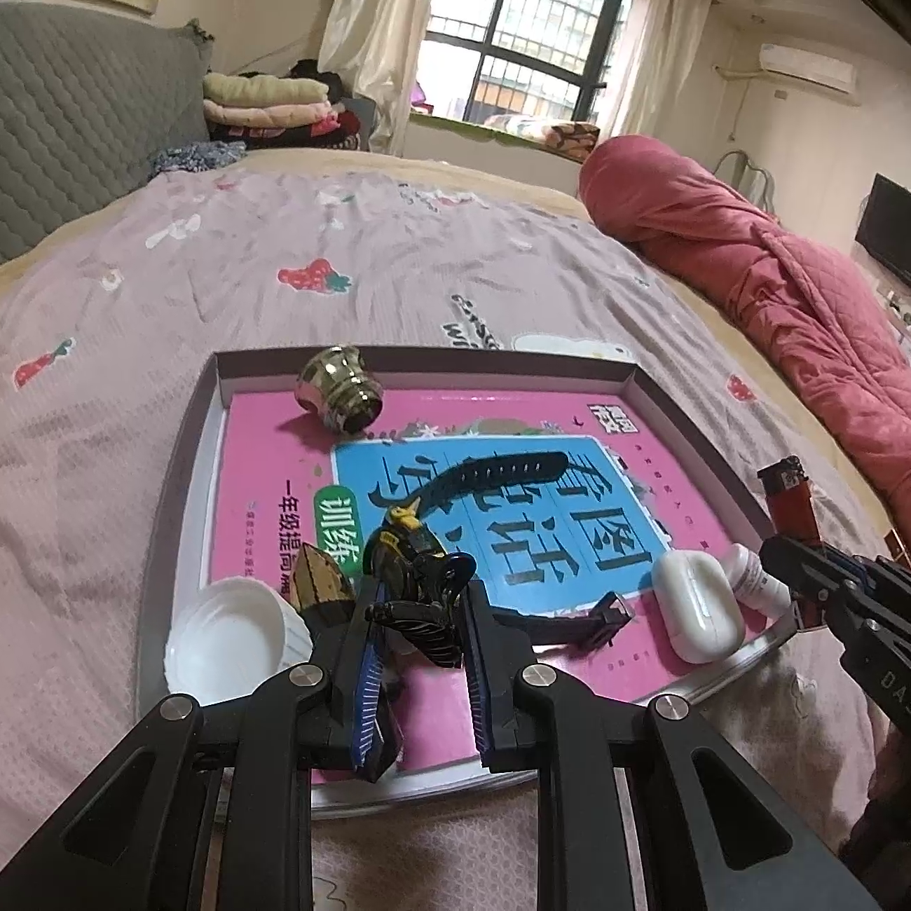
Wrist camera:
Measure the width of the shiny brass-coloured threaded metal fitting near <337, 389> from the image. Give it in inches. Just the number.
1.8
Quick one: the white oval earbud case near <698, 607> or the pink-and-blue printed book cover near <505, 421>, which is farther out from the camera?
pink-and-blue printed book cover
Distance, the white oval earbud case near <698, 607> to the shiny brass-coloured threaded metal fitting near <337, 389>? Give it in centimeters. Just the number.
19.9
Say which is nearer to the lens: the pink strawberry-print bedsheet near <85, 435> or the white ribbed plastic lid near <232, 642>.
white ribbed plastic lid
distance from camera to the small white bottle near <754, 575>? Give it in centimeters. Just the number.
17.3
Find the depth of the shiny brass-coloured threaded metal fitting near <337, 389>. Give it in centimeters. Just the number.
20.7
